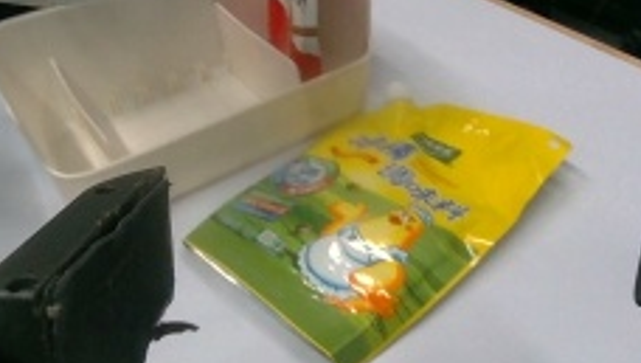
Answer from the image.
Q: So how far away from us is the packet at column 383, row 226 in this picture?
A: The camera is separated from the packet at column 383, row 226 by 0.331 m.
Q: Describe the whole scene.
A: A shiny printed pouch lies on a white tabletop, next to a pale divided bin with a red and white item inside. Black gripper parts show at the edges of the view, and the image is slightly blurry.
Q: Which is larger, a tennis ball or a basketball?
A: A basketball is larger than a tennis ball.
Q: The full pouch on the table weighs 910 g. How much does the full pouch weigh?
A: 910 g
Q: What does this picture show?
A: A yellow and green pouch with a cartoon bird on it lies on a white surface beside a pale plastic bin.
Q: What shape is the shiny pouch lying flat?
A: Roughly rectangular
